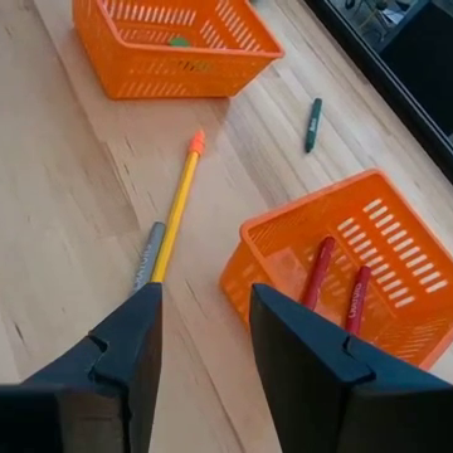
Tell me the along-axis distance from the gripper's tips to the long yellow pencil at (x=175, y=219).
0.157 meters
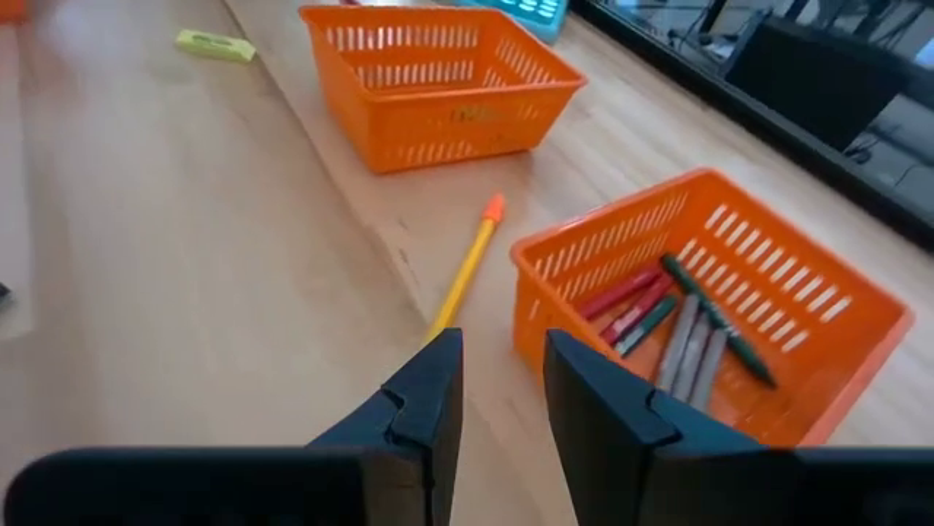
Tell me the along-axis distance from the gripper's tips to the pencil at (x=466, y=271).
0.126 meters
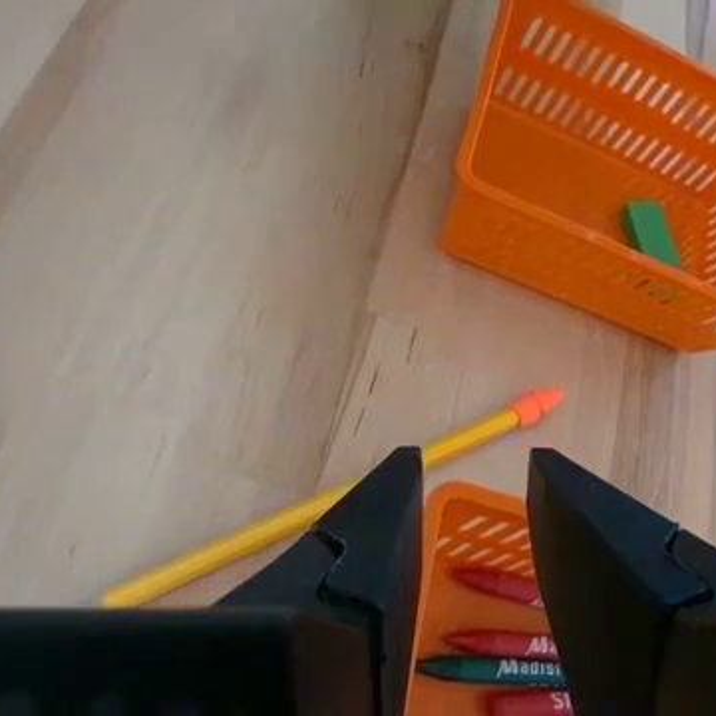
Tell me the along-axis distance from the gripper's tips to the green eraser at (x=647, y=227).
0.206 meters
